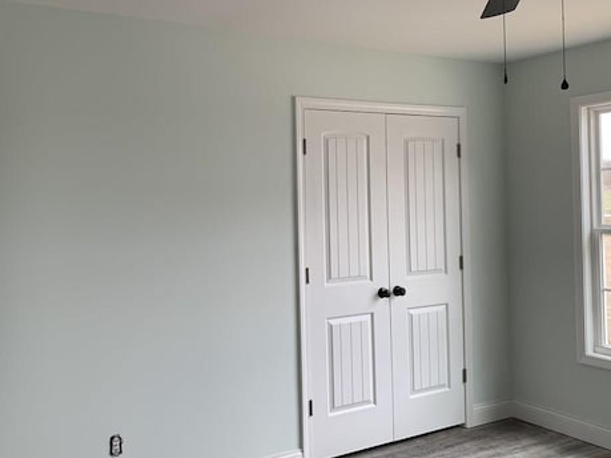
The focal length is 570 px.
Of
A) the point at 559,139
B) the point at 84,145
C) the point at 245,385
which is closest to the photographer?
the point at 84,145

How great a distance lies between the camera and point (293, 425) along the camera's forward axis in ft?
11.1

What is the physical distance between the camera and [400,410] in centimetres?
379

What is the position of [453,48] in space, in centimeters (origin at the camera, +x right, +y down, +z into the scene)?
(95, -117, 368)

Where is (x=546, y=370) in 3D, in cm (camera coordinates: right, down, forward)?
(165, 97, 406)

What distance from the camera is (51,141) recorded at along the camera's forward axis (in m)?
2.63

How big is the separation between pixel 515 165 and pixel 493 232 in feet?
1.66

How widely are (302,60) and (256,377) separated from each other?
187 centimetres

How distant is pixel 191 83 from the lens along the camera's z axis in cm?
299

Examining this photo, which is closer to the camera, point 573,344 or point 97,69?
point 97,69

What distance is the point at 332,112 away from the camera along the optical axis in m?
3.46

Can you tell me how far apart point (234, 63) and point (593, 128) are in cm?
234

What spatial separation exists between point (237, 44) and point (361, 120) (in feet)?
3.05

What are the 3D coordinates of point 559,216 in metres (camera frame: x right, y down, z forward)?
(1.69, -0.09, 3.88)

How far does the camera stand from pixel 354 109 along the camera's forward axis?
3539 millimetres

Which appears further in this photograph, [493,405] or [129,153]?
[493,405]

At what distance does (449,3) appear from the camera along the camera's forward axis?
277 cm

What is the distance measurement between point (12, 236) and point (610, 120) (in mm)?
3532

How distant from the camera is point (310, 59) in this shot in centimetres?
338

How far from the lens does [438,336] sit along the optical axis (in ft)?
13.0

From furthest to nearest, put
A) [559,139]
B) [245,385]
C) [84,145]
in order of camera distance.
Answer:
[559,139]
[245,385]
[84,145]

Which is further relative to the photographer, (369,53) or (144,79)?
(369,53)

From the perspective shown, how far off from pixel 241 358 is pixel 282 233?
2.44 ft
